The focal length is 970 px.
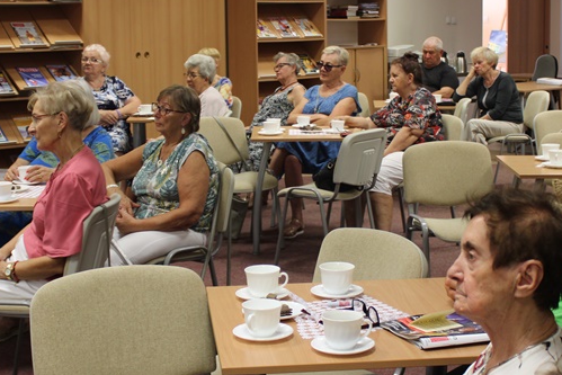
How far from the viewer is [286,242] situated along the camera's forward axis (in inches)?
275

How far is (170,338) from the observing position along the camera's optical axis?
286 centimetres

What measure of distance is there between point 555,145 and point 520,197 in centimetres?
347

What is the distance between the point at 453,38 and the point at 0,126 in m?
7.33

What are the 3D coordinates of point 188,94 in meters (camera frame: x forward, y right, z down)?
(4.57, -0.44, -0.44)

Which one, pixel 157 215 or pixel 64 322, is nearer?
pixel 64 322

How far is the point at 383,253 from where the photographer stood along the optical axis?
11.1ft

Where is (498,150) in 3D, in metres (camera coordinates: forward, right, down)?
(11.41, 2.54, -0.44)

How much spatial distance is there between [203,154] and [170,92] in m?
0.34

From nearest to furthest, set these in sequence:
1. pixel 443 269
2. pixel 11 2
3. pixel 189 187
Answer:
pixel 189 187
pixel 443 269
pixel 11 2

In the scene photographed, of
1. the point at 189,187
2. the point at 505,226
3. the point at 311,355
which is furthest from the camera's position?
the point at 189,187

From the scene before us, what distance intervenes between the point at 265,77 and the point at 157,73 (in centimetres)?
136

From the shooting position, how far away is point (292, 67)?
7.98 meters

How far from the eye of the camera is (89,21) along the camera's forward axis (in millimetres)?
9025

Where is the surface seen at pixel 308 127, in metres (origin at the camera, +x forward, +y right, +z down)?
(6.84, 0.19, -0.42)

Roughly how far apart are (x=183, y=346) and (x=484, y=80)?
22.9ft

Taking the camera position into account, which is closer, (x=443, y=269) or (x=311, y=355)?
(x=311, y=355)

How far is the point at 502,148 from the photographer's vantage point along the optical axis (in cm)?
1094

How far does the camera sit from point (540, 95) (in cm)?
904

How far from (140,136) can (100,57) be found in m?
0.90

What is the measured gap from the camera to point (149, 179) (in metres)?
4.69

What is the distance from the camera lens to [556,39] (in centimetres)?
1608

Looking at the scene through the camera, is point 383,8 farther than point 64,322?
Yes
